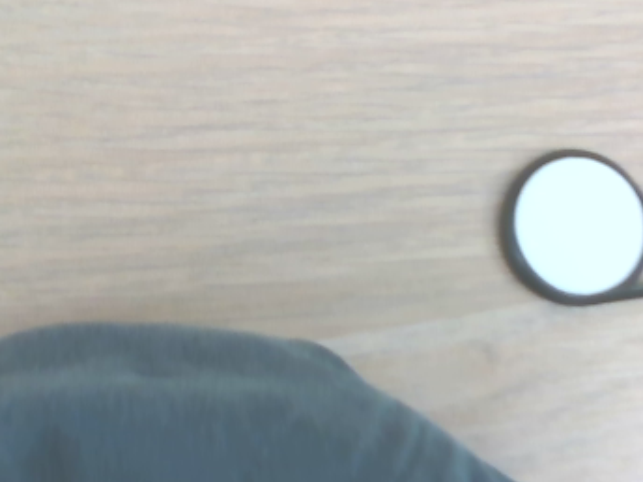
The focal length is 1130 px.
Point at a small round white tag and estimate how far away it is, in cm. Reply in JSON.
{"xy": [576, 223], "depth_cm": 24.6}
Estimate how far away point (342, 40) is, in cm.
24.3
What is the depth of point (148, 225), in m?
0.230
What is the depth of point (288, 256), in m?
0.236
